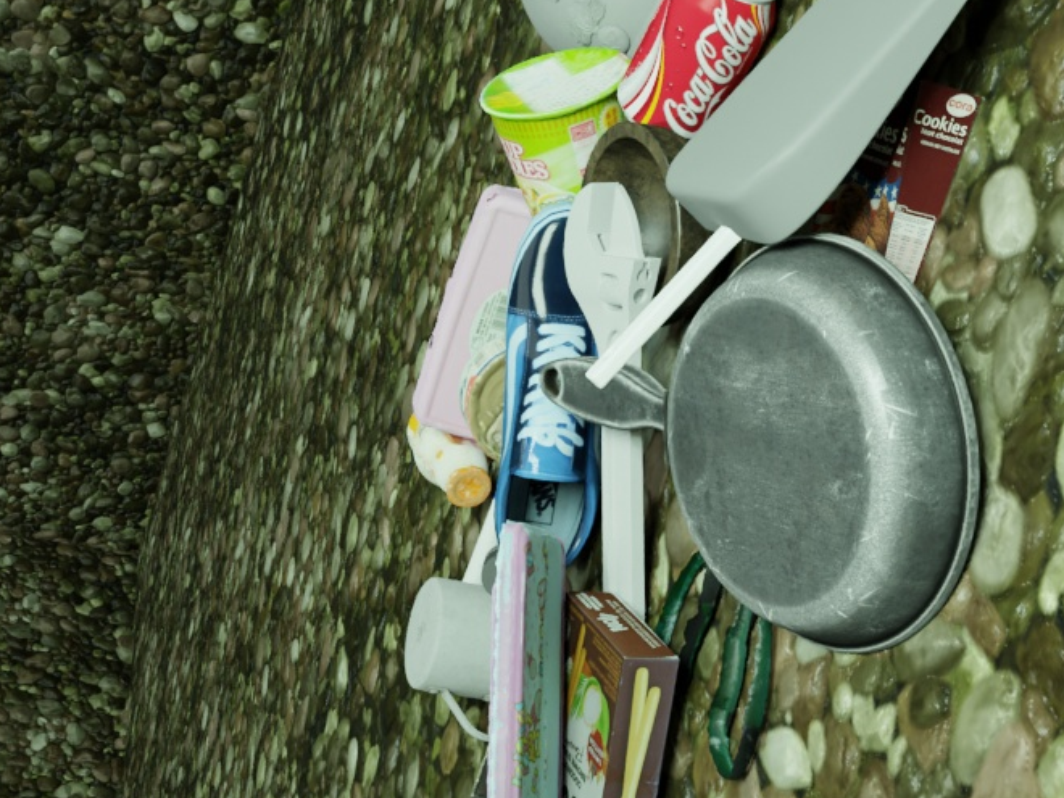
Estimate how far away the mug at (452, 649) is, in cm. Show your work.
Opposite edges: (478, 584), (473, 738)
Real span across the view ~ 11.0 cm
Span in the image = sqrt((478 - 473)**2 + (738 - 584)**2) = 154 px
Focal length ~ 1480 px
Distance = focal length * real span / span in the image = 1480 * 11.0 / 154 = 105.7 cm
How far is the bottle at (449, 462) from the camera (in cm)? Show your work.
Opposite edges: (408, 419), (489, 494)
Real span across the view ~ 8.9 cm
Span in the image = sqrt((489 - 408)**2 + (494 - 419)**2) = 110 px
Distance = focal length * real span / span in the image = 1480 * 8.9 / 110 = 119.7 cm
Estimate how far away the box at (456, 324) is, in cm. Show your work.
Opposite edges: (502, 185), (436, 430)
Real span across the view ~ 19.3 cm
Span in the image = sqrt((502 - 436)**2 + (430 - 185)**2) = 254 px
Distance = focal length * real span / span in the image = 1480 * 19.3 / 254 = 112.5 cm
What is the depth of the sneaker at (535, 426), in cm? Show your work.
Opposite edges: (570, 201), (570, 564)
Real span across the view ~ 22.7 cm
Span in the image = 564 - 201 = 363 px
Distance = focal length * real span / span in the image = 1480 * 22.7 / 363 = 92.6 cm
